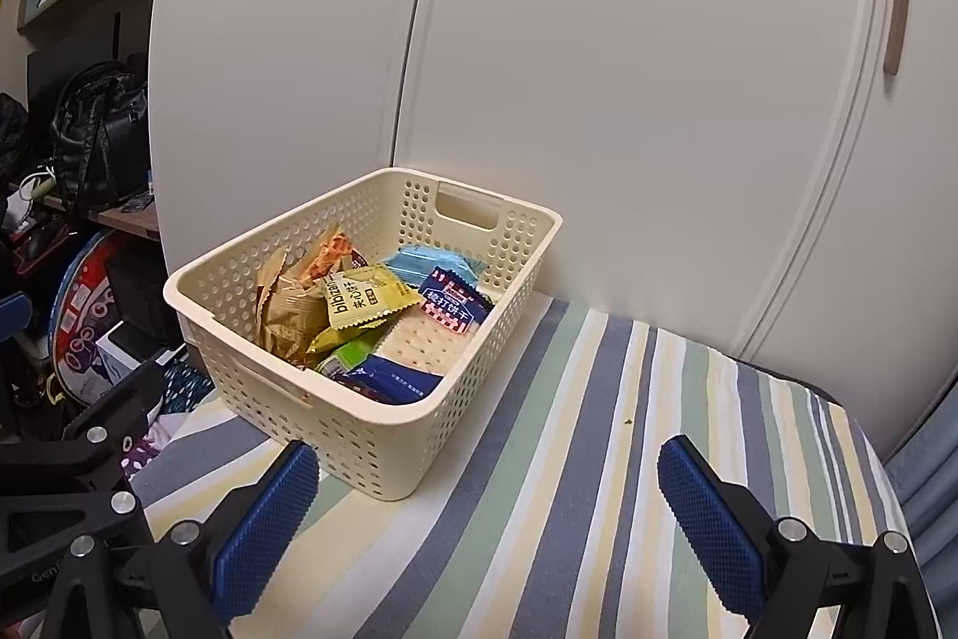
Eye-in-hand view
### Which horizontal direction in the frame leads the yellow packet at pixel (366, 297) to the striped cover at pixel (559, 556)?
right

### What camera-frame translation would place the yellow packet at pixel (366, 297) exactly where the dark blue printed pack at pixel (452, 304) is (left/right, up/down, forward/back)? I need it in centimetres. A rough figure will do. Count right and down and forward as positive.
[5, 0, 3]

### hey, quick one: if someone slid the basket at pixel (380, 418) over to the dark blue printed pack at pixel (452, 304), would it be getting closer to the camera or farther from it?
farther

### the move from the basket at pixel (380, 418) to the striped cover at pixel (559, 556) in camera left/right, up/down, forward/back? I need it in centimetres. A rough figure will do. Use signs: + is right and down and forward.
[9, 10, 6]

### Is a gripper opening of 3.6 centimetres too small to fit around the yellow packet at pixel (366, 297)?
yes

